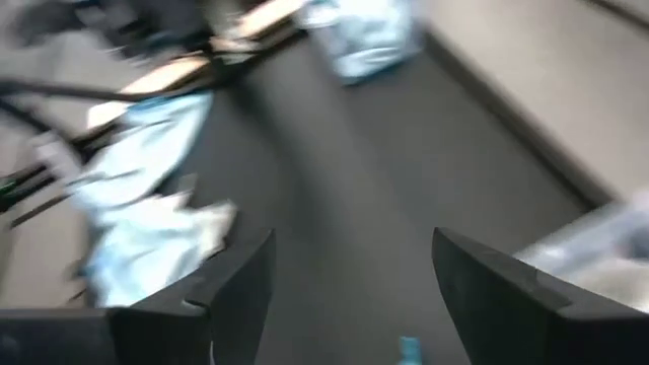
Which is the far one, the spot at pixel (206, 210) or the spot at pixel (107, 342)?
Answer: The spot at pixel (206, 210).
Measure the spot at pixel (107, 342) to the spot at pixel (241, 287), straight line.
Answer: approx 4.0 cm
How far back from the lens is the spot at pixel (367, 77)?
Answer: Looks like 58.5 cm.
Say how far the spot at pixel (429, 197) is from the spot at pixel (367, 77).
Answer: Roughly 26.1 cm.
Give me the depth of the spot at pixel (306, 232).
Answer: Maybe 47.6 cm.
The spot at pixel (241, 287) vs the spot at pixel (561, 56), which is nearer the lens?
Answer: That's the spot at pixel (241, 287).
